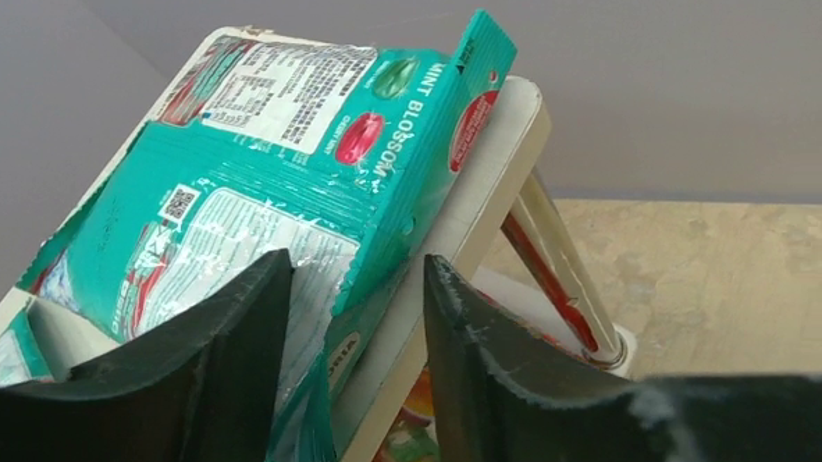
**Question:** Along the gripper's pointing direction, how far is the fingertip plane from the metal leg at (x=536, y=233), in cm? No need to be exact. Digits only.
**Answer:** 5

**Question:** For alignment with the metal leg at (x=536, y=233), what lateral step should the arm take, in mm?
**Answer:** 71 right

